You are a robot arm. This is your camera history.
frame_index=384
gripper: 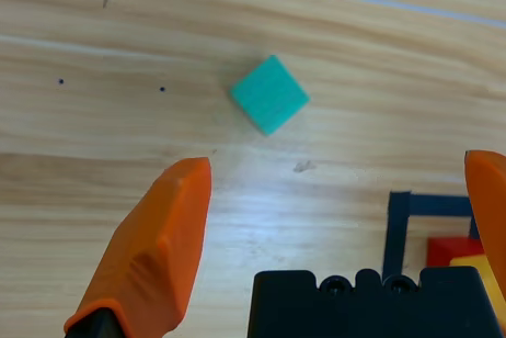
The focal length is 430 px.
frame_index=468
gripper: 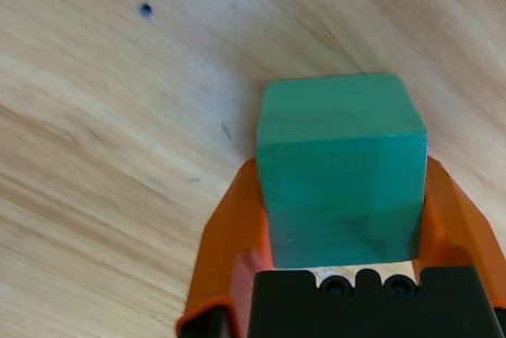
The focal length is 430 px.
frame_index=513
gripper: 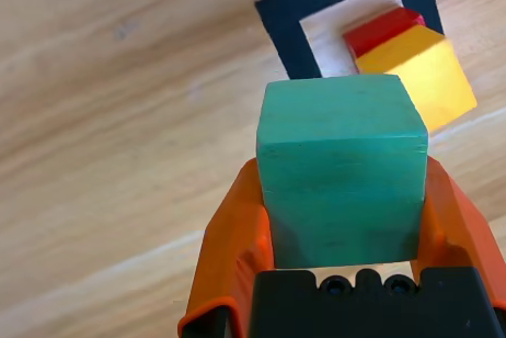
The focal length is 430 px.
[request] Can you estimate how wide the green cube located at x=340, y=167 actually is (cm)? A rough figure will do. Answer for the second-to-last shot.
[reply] 4 cm
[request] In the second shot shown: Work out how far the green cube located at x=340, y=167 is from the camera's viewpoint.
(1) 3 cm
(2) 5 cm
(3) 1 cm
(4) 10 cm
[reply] (4) 10 cm
